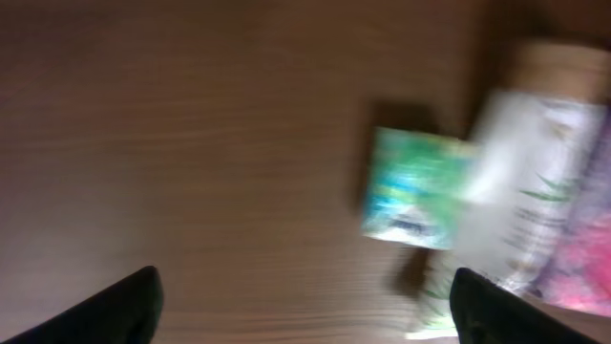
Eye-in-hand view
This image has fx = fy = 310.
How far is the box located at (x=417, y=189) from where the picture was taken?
Around 201 millimeters
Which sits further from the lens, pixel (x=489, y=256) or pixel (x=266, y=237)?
Pixel (x=266, y=237)
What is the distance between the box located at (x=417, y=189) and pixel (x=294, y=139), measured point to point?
Around 90 millimeters
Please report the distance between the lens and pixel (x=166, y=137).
Around 223 millimeters
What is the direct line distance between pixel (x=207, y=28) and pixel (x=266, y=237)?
Around 155 millimeters
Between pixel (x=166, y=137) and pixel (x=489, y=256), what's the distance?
Around 237 millimeters
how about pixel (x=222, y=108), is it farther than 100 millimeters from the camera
Yes
